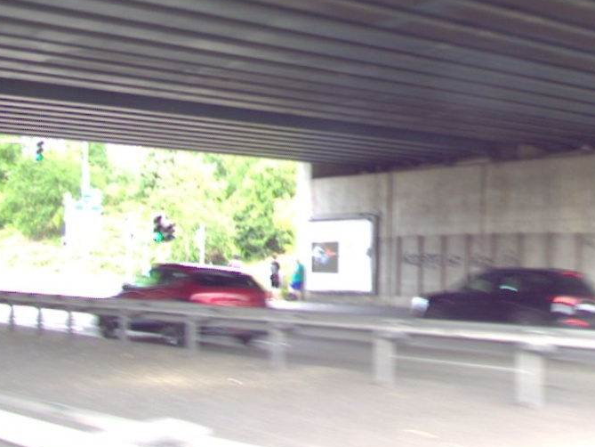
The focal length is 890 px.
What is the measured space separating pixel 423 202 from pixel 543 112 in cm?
934

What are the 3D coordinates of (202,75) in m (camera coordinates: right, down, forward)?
(-1.84, -2.87, 18.18)

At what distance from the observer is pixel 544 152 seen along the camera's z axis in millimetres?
27140

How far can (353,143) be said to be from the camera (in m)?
28.1

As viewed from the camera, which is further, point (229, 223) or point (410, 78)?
point (229, 223)

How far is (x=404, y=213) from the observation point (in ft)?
98.6

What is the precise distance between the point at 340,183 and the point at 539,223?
9.32 m

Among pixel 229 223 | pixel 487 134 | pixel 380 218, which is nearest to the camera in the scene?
pixel 487 134

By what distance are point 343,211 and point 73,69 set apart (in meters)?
15.8

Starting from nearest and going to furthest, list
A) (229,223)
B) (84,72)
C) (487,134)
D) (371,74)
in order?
(371,74)
(84,72)
(487,134)
(229,223)

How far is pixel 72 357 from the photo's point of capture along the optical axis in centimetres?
1261

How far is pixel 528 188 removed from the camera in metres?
25.7

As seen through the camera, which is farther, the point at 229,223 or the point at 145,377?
the point at 229,223

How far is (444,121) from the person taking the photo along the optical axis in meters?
22.4

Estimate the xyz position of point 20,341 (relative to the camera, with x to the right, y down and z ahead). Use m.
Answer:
(-4.52, 1.91, 15.31)

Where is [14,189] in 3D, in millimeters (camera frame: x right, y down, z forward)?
(-24268, -2847, 81167)

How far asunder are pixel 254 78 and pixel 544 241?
36.8 ft

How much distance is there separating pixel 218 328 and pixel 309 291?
171cm

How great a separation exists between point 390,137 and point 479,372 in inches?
552

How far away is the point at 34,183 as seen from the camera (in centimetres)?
8200

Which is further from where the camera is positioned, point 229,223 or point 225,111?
point 229,223

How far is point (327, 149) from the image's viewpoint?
28883 millimetres

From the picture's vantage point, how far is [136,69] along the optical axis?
17.8 m
